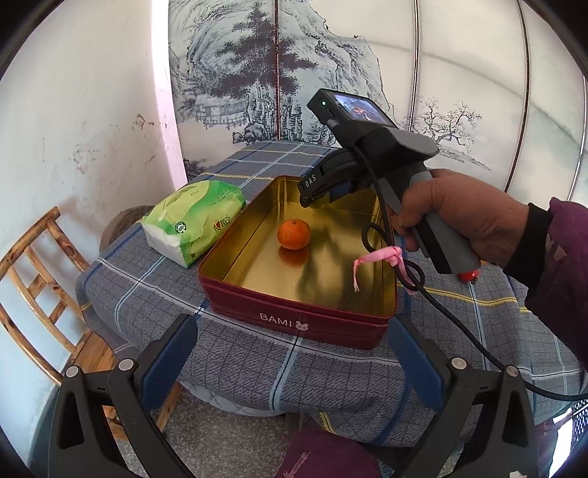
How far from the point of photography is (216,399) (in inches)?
12.58

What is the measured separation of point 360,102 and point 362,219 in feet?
0.613

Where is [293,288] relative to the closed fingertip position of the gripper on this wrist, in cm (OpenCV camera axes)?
(0.1, 0.7, 11.2)

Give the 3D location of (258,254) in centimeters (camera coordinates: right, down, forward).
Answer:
(-4.2, 0.6, 28.3)

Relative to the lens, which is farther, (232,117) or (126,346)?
(232,117)

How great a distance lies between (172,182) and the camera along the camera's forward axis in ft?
3.337

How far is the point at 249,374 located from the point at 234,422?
655mm

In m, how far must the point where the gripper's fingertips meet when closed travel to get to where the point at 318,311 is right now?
0.041

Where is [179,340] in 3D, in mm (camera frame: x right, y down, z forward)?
(-49, 39, 84)

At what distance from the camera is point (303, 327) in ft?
0.606

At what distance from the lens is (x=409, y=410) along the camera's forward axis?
0.430ft

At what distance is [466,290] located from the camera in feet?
0.759

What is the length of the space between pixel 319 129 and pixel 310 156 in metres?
0.240

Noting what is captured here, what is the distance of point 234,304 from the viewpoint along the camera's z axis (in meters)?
0.192

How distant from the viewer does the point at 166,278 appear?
0.249 metres

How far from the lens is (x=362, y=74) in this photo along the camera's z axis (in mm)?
584

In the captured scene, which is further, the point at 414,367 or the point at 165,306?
the point at 165,306

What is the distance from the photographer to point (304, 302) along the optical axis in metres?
0.230

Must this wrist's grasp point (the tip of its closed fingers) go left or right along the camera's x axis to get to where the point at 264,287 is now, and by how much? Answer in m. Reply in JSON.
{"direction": "left", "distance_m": 0.030}

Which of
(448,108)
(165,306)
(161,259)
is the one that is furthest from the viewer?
(448,108)

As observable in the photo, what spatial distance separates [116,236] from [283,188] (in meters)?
0.751

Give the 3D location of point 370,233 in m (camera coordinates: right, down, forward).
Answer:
(0.116, -0.025, 0.323)

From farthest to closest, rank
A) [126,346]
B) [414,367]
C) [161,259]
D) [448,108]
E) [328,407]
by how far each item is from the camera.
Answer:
[448,108] → [126,346] → [161,259] → [328,407] → [414,367]

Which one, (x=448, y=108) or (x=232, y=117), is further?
(x=232, y=117)

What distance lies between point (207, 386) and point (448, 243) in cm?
23.7

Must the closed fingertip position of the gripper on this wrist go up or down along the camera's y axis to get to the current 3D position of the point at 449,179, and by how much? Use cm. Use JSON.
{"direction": "up", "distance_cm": 8.7}
